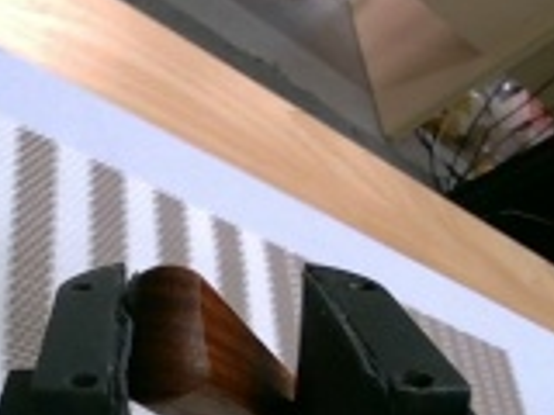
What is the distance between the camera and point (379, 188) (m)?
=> Point (379, 188) sits about 0.389 m away.
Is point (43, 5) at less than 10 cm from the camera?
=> Nope.
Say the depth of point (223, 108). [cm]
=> 31.9 cm from the camera.
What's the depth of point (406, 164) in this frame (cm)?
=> I'd say 218.6 cm.
